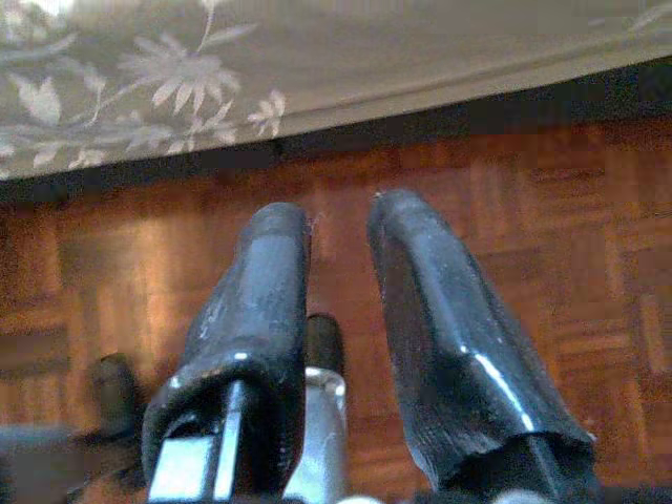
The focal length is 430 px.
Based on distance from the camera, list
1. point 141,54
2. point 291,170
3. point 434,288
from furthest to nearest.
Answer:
point 291,170, point 141,54, point 434,288

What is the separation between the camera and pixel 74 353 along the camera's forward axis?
67.1 cm

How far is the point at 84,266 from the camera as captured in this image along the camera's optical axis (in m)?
0.67

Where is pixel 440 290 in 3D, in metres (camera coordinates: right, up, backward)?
(0.016, -0.007, -0.062)

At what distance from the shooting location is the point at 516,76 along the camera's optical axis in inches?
17.56

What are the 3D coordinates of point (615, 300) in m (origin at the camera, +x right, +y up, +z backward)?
(0.449, -0.089, -0.667)

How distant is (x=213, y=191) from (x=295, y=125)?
24.3 cm

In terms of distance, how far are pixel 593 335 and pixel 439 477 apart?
731mm

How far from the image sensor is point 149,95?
15.65 inches

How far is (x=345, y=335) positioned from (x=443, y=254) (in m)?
0.62

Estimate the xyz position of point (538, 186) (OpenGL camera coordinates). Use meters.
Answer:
(0.328, 0.094, -0.676)

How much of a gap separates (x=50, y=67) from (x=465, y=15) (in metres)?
0.34

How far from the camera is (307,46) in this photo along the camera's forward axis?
0.36 metres

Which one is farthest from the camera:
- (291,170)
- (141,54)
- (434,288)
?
(291,170)

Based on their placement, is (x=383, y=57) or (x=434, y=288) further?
(x=383, y=57)

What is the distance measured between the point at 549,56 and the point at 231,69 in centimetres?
31.3

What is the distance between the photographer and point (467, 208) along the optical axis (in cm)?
67.4

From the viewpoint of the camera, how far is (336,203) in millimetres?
672

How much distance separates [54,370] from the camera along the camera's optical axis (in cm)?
67.1

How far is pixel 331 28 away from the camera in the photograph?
1.130 ft

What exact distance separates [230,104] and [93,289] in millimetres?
424

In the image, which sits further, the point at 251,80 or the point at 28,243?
the point at 28,243
